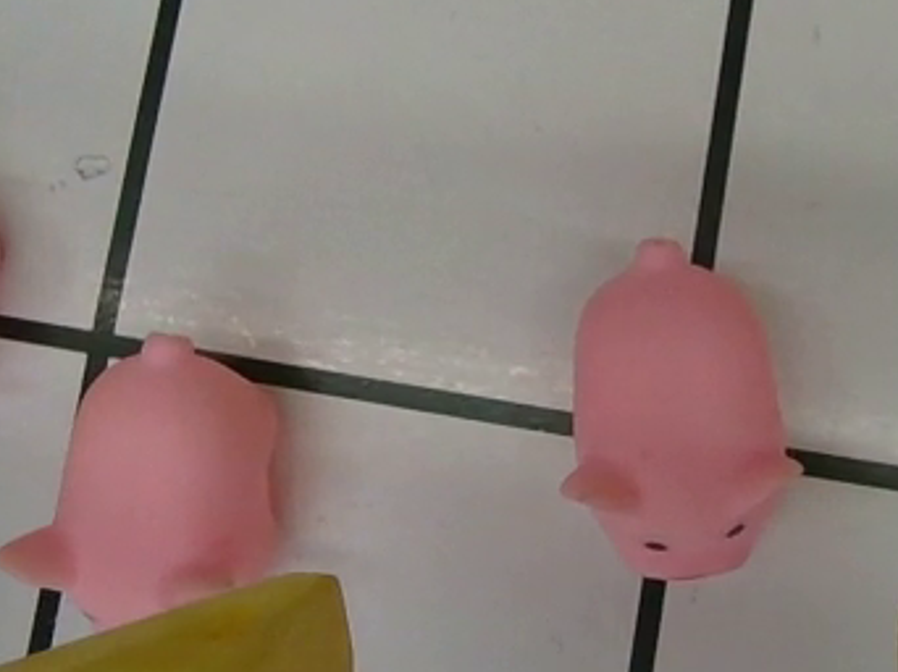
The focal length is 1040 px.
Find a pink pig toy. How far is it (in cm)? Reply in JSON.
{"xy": [684, 465], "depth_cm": 14.2}
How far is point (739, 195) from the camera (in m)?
0.172
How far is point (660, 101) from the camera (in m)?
0.175
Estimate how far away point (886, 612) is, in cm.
16.3
